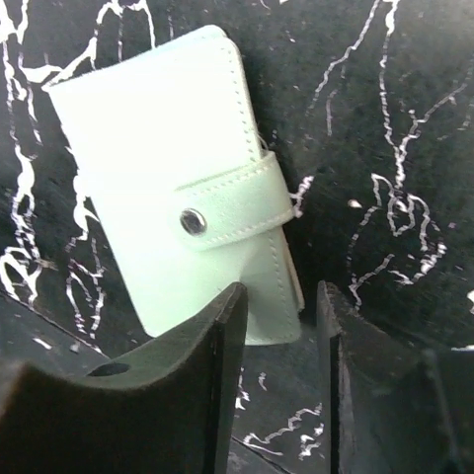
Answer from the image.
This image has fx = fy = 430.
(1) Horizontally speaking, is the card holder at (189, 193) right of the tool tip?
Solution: no
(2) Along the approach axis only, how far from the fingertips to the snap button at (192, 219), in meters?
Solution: about 0.016 m
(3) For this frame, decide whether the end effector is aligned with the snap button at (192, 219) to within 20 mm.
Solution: no
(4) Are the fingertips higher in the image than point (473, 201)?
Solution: no
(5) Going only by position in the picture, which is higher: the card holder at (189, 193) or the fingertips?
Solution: the card holder at (189, 193)
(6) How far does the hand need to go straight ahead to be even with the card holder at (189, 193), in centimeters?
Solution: about 2.0 cm
